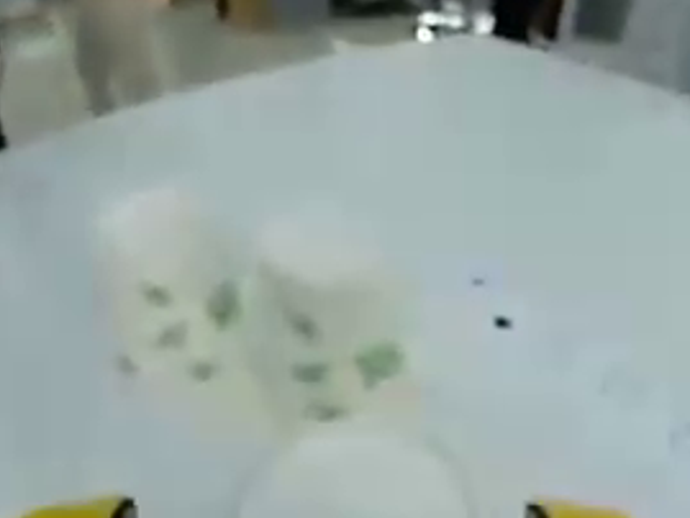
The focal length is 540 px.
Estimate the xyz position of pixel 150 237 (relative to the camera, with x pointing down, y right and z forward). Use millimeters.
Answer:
(-8, -72, 193)

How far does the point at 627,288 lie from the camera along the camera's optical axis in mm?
295

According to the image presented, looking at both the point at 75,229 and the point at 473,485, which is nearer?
the point at 473,485

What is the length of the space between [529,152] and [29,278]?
1.349 feet

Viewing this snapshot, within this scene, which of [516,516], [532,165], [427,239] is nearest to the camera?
[516,516]

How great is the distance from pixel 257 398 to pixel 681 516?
0.615 ft

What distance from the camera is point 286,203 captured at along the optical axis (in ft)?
1.242

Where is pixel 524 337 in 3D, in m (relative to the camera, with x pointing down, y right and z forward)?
(0.039, 0.091, 0.263)

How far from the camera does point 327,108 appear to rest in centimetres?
55.0

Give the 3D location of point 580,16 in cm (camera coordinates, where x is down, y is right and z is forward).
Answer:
(-77.2, 75.5, 149.9)

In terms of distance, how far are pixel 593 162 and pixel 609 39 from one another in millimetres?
1349

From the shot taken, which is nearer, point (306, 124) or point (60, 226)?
point (60, 226)

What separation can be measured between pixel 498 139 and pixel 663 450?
343 millimetres

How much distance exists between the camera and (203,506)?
0.185 m

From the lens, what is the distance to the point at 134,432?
0.701ft

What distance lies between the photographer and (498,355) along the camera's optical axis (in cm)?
25.3

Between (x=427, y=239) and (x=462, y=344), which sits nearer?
(x=462, y=344)

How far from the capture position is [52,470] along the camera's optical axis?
193 millimetres

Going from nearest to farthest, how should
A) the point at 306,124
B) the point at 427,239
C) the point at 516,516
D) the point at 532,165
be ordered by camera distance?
the point at 516,516, the point at 427,239, the point at 532,165, the point at 306,124

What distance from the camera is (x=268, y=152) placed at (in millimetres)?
455

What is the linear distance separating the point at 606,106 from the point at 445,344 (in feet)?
1.589

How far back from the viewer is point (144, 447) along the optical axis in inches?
8.17

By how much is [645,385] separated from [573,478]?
0.071 metres
